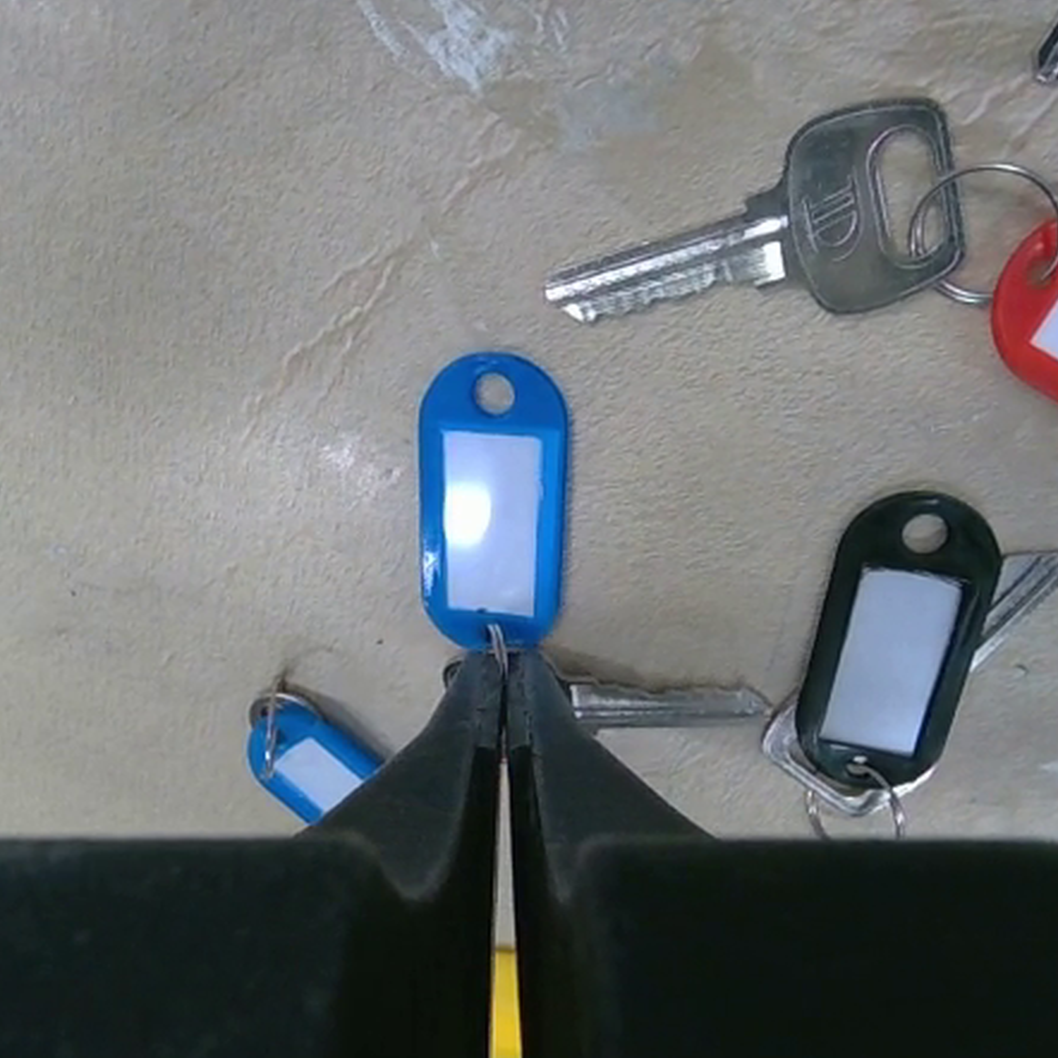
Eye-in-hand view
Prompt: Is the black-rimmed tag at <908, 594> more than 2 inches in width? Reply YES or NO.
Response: NO

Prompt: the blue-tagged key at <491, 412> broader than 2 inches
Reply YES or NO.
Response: NO

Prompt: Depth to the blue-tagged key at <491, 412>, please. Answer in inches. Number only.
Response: 5.5

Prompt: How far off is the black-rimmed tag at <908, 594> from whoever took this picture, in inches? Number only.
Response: 5.3

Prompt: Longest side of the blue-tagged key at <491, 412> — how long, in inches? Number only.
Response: 1.7

